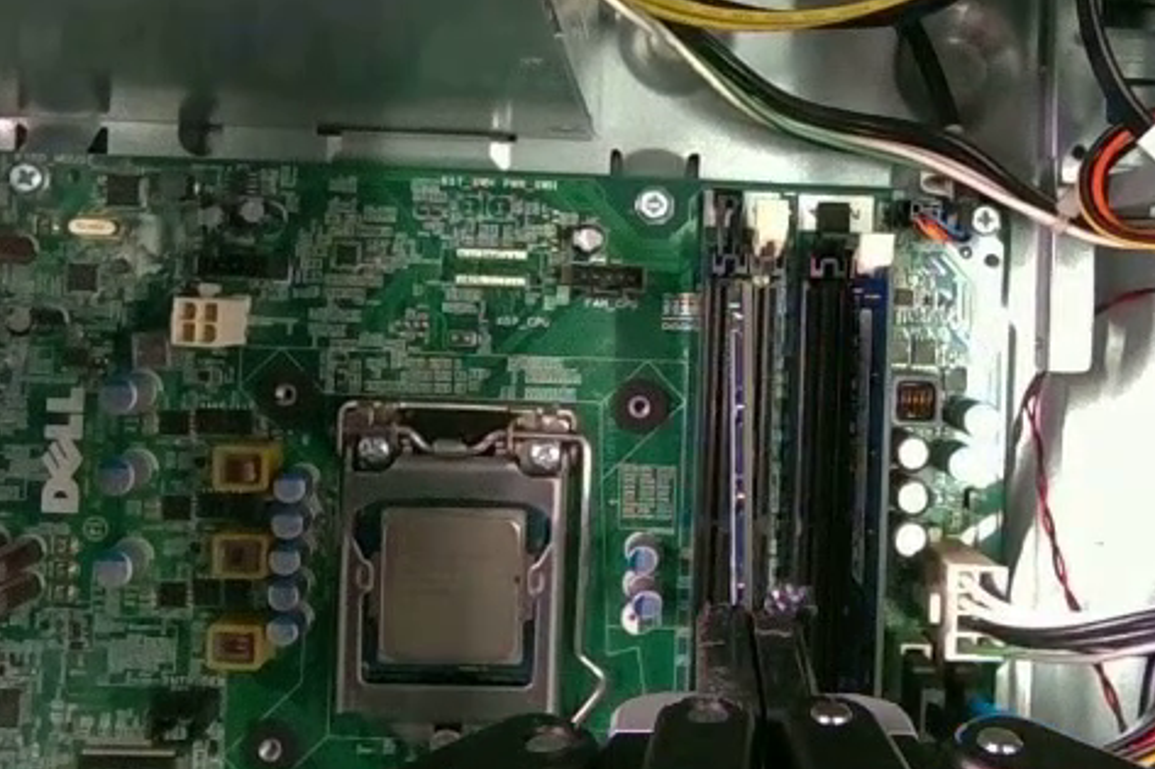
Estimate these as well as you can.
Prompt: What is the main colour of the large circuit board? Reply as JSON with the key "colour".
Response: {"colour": "green"}

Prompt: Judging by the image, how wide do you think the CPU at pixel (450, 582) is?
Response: 30 millimetres

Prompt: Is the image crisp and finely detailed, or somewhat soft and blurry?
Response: Somewhat soft and blurry

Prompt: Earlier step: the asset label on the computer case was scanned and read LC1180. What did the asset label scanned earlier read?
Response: LC1180

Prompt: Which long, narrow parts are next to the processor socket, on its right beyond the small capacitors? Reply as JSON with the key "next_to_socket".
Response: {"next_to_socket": "memory slots"}

